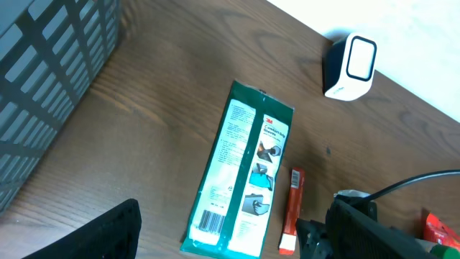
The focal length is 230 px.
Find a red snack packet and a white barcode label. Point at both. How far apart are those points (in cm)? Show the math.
Red snack packet: pixel (438, 234), depth ≈ 53.1 cm
White barcode label: pixel (211, 222), depth ≈ 36.6 cm
Difference in the image plane ≈ 51.5 cm
Depth difference = 53.1 − 36.6 = 16.5 cm
Distance = √(difference in the image plane² + depth difference²) = √(51.5² + 16.5²) = 54.1 cm
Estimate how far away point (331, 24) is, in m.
0.52
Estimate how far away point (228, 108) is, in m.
0.42
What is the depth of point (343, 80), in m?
0.47
